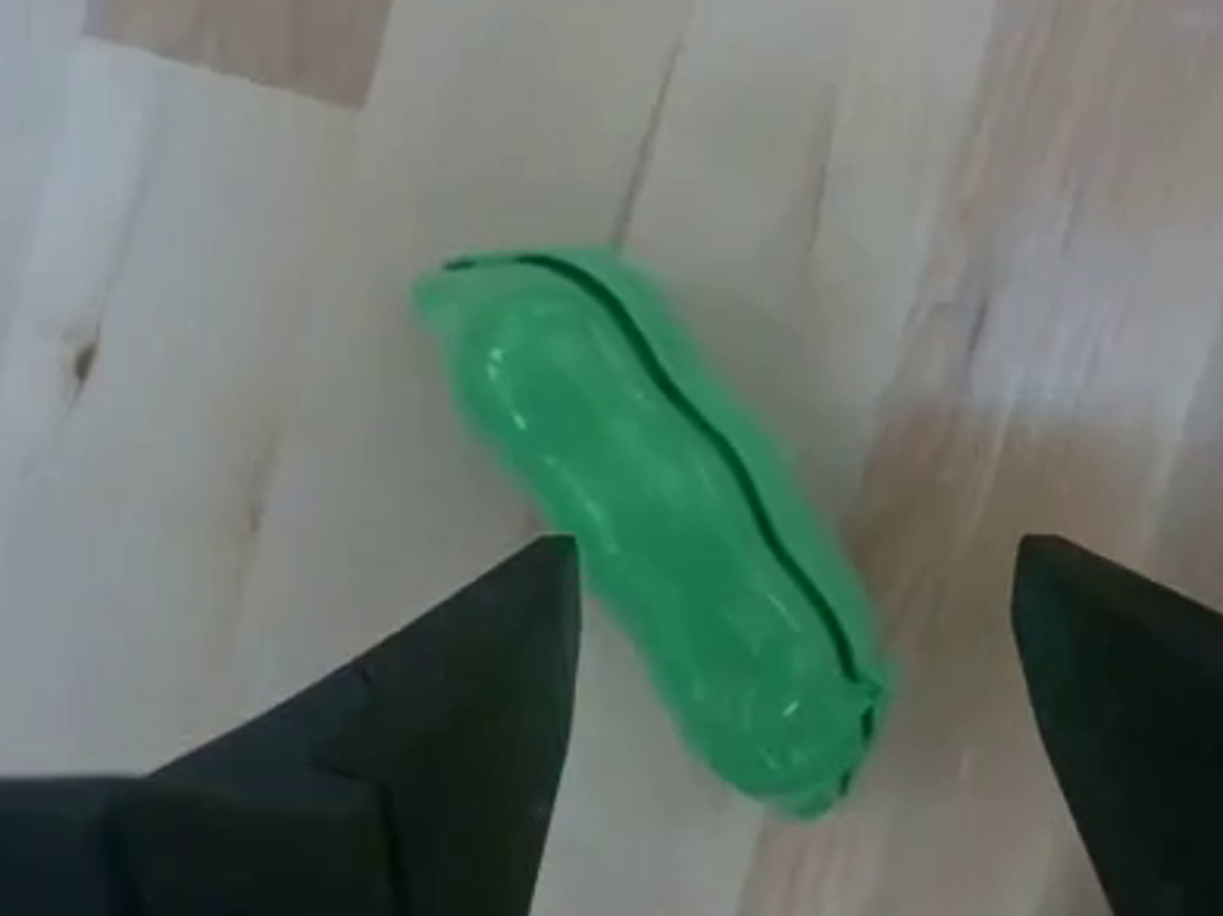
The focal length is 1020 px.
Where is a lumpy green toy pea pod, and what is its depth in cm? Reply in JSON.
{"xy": [649, 467], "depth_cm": 12.8}
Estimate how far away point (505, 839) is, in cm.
8.0
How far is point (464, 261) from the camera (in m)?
0.15
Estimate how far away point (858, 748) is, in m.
0.14
